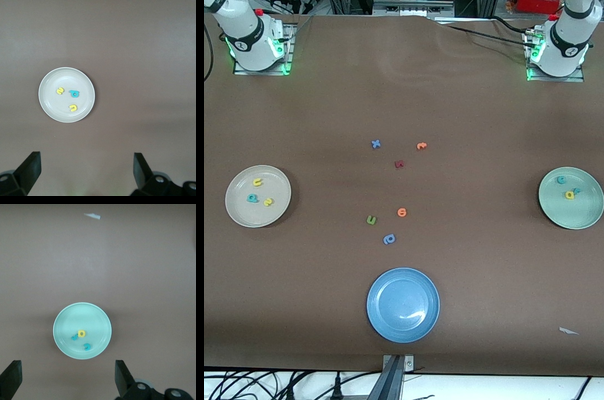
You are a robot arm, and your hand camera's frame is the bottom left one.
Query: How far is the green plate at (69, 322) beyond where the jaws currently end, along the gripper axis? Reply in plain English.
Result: In the gripper's forward direction, the gap from the tips to the green plate at (69, 322) measures 38.5 centimetres.
